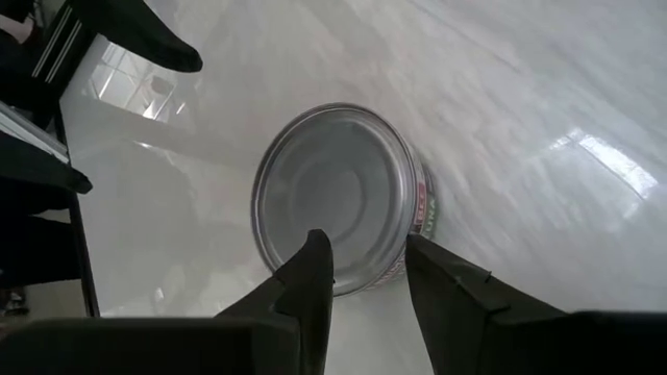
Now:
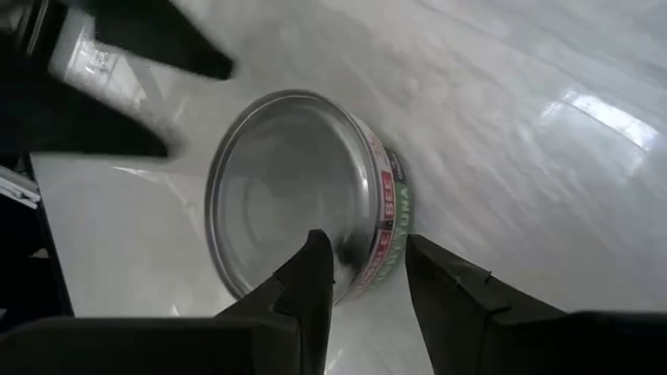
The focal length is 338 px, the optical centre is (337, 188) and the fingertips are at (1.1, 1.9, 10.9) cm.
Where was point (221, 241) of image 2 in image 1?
[263, 225]
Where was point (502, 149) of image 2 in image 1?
[519, 178]
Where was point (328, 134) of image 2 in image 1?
[375, 147]
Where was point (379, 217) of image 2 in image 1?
[413, 221]
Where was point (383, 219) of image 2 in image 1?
[415, 223]
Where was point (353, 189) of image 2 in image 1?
[392, 196]
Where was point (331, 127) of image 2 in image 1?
[382, 141]
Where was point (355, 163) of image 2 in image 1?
[398, 174]
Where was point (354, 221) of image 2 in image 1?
[393, 221]
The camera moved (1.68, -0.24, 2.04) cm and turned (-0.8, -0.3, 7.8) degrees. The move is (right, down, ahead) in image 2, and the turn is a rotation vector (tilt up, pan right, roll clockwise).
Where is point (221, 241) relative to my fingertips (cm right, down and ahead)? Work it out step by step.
Same point in image 1: (263, 225)
Lens distortion: small
Corrected for the turn = (263, 225) rotated by (0.8, 0.3, -7.8) degrees = (270, 230)
Disparity in x = 270 - 221 = 49 px
Pixels from centre = 270 - 337 = -67 px
Depth = (focal length * move right - pixels from centre * move ahead) / disparity = (338 * 1.68 - (-67) * 2.04) / 49 = (567.84 - (-136.68)) / 49 = 704.52 / 49 = 14.4 cm
Right of the camera = (x - centre x) * depth / focal length = (221 - 337) * 14.4 / 338 = -4.9 cm
Down from the camera = (y - centre y) * depth / focal length = (241 - 188) * 14.4 / 338 = 2.3 cm
Offset = (right, down, depth) - fingertips = (-4.9, 2.3, 14.4) - (1.1, 1.9, 10.9) = (-6.0, 0.4, 3.5) cm
Would the fingertips close on that exact spot? no
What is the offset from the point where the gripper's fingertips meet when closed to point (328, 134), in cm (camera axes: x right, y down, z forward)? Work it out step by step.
Same point in image 1: (375, 147)
Lens distortion: small
Corrected for the turn = (375, 147) rotated by (0.8, 0.3, -7.8) degrees = (371, 137)
Disparity in x = 371 - 328 = 43 px
Pixels from centre = 371 - 337 = 34 px
Depth = (focal length * move right - pixels from centre * move ahead) / disparity = (338 * 1.68 - 34 * 2.04) / 43 = (567.84 - 69.36) / 43 = 498.48 / 43 = 11.6 cm
Right of the camera = (x - centre x) * depth / focal length = (328 - 337) * 11.6 / 338 = -0.3 cm
Down from the camera = (y - centre y) * depth / focal length = (134 - 188) * 11.6 / 338 = -1.9 cm
Offset = (right, down, depth) - fingertips = (-0.3, -1.9, 11.6) - (1.1, 1.9, 10.9) = (-1.4, -3.8, 0.7) cm
Would the fingertips close on that exact spot? no
